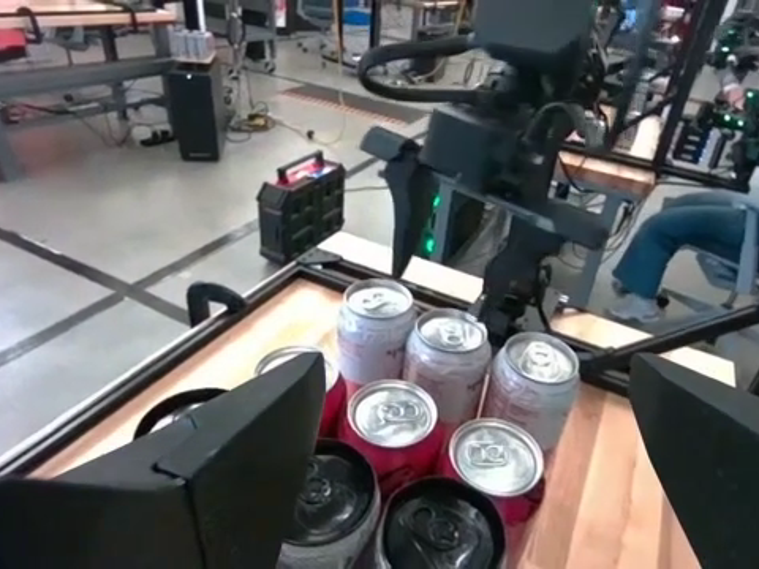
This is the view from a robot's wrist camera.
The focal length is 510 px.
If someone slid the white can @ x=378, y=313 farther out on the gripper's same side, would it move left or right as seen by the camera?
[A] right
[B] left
[B] left
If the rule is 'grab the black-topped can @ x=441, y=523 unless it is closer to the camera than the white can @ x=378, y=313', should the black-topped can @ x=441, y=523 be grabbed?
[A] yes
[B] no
[B] no
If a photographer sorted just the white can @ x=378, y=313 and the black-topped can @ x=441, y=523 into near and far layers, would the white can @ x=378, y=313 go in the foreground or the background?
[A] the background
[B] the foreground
[A] the background
